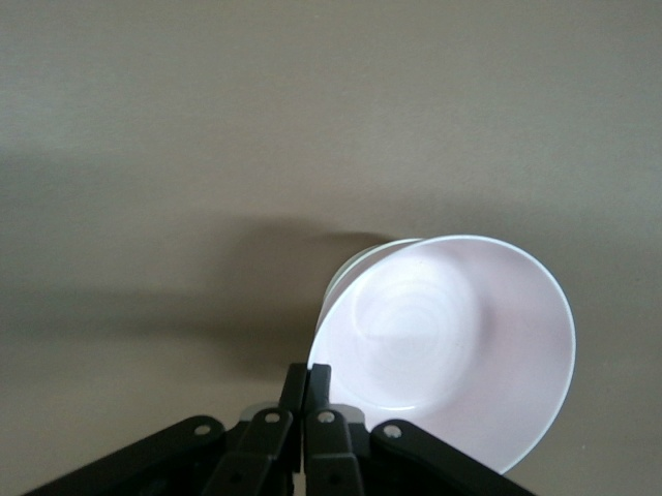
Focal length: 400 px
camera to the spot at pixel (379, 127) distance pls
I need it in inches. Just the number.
10.5
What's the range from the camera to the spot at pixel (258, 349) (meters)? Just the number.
0.278
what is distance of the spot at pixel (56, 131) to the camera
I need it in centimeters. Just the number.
22.9
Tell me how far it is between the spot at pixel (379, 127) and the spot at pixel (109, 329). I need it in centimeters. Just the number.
21.9
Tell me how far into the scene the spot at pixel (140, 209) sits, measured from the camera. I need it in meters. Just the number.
0.246
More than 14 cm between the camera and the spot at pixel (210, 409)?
Yes
